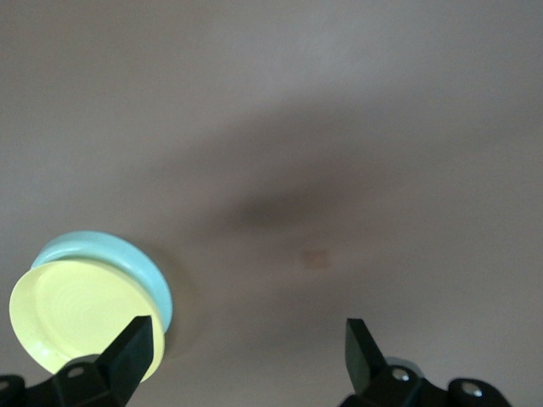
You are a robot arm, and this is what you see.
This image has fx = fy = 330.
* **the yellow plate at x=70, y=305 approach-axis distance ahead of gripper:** 21.8 cm
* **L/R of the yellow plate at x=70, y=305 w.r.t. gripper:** left
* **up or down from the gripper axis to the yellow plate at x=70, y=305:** down
